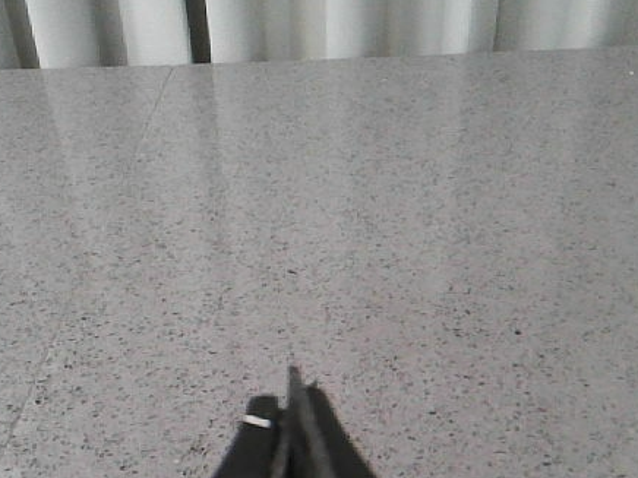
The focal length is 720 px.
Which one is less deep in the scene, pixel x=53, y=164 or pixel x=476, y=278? pixel x=476, y=278
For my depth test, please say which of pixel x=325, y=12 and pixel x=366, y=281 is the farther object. pixel x=325, y=12
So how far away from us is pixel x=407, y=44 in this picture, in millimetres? 734 millimeters
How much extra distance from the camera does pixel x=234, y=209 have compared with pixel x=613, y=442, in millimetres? 165 millimeters
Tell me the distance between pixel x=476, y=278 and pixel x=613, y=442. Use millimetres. 121 millimeters
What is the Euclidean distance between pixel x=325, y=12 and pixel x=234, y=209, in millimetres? 309 millimeters
